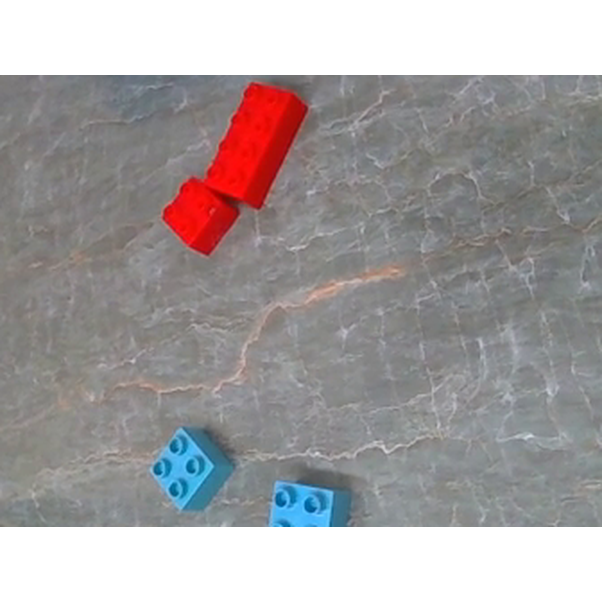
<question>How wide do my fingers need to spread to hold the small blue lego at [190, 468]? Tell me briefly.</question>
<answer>Around 3.7 cm, I'd say.</answer>
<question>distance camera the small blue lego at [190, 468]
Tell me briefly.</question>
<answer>It's about 36.7 cm away.</answer>
